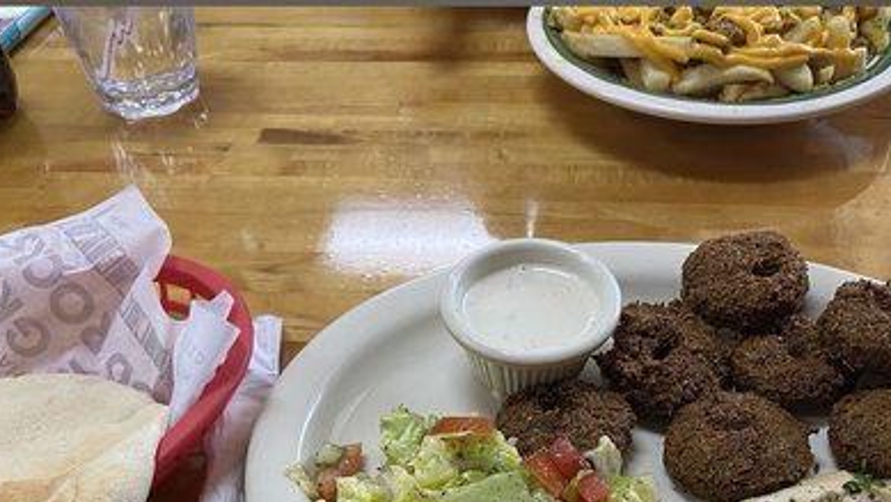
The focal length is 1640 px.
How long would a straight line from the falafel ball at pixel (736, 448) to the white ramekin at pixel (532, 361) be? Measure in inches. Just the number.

3.5

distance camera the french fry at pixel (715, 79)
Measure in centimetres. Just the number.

83.7

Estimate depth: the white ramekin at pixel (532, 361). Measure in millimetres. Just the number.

660

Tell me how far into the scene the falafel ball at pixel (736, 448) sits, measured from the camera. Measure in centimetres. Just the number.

64.3

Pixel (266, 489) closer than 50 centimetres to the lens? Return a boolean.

false

